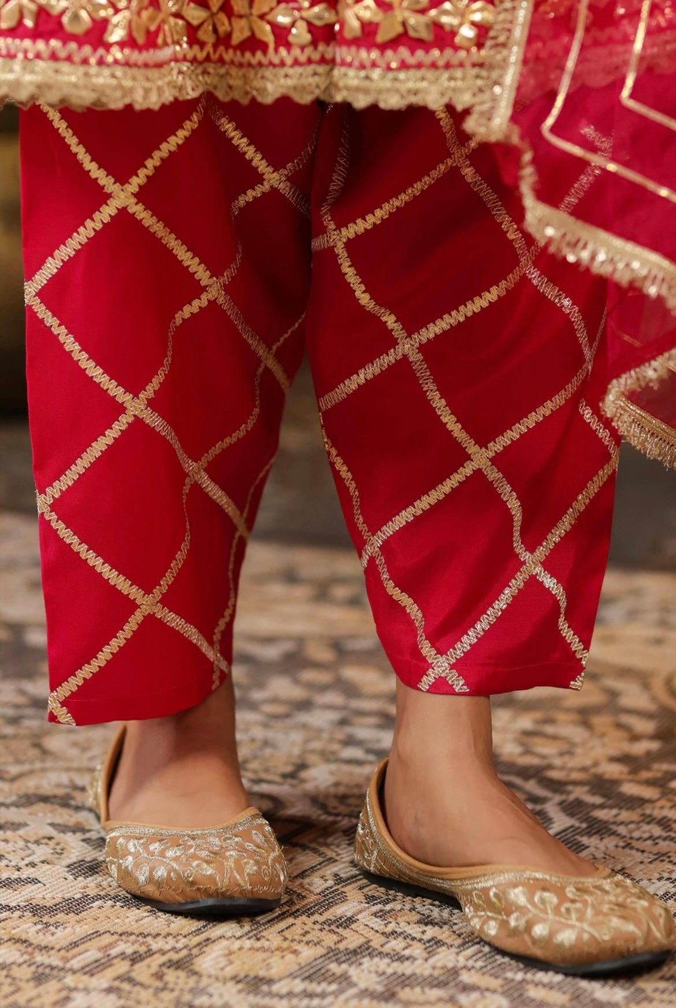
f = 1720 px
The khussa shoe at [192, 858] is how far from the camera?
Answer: 119.5 centimeters
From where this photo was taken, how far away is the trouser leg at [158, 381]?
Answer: 117.9 centimeters
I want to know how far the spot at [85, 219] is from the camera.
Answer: 114.1 centimeters
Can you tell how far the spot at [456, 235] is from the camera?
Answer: 118.4 centimeters
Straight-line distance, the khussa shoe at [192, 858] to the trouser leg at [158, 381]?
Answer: 33.1 centimeters
